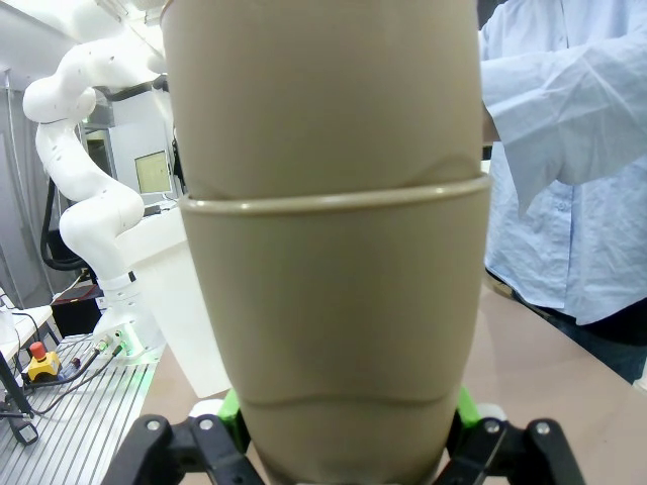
Point column 146, row 373 is at a depth of 771mm.
Point column 49, row 333 is at a depth of 885mm.
Point column 392, row 425 is at a depth of 77mm.
Point column 36, row 299 is at a depth of 3429mm.
Point column 13, row 166 is at a depth of 3110mm.
Point column 141, row 41 is at a depth of 3135mm.
